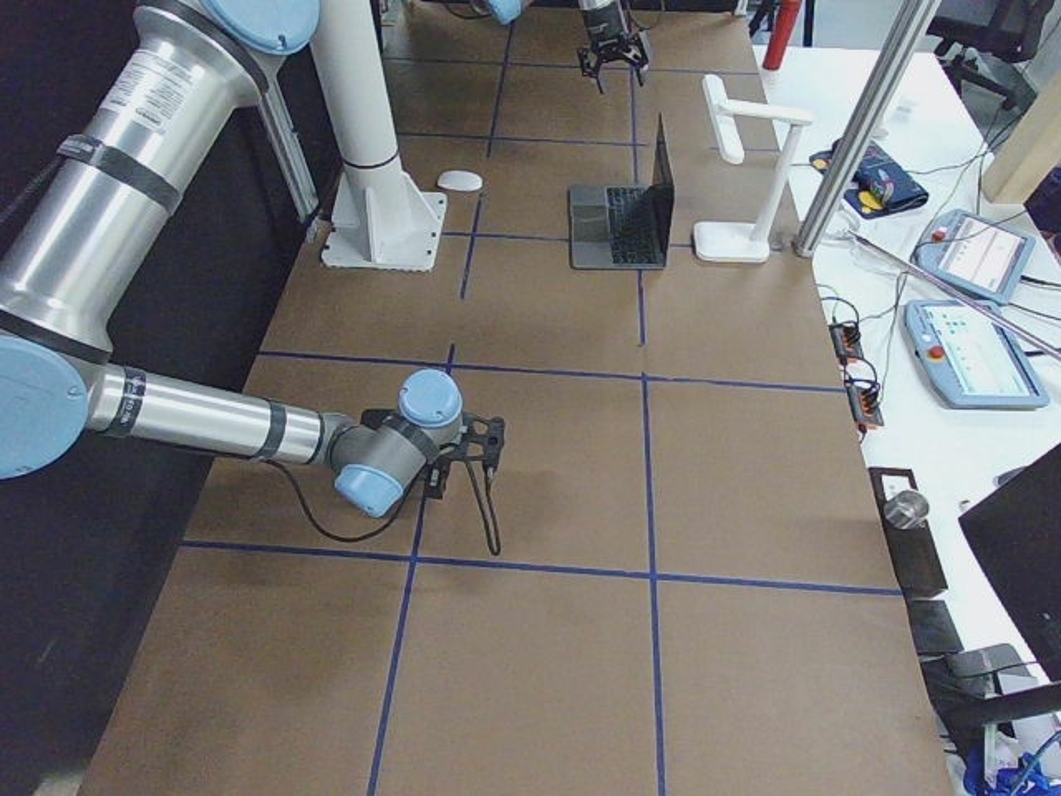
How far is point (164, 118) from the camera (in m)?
0.523
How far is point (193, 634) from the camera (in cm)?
95.5
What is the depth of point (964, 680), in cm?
99.7
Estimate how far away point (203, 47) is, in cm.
52.7
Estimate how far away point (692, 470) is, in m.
1.118
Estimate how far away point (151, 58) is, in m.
0.521
